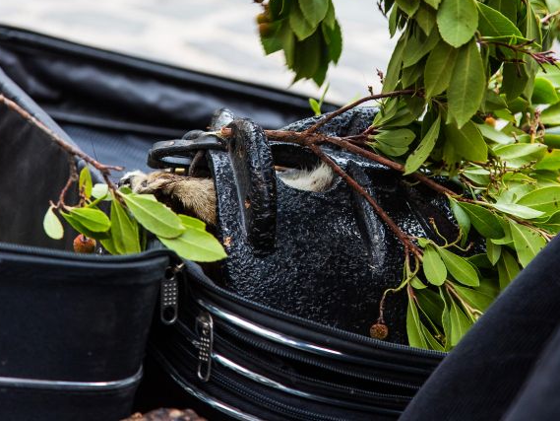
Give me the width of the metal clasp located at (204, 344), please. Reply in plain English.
I'd estimate 1.1 centimeters.

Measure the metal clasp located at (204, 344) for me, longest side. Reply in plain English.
I'd guess 4.2 centimeters.

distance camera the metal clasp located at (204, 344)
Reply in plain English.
It's 94.8 centimeters away.

